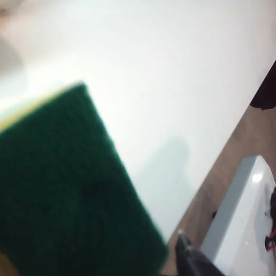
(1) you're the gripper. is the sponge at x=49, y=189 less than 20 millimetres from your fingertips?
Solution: No
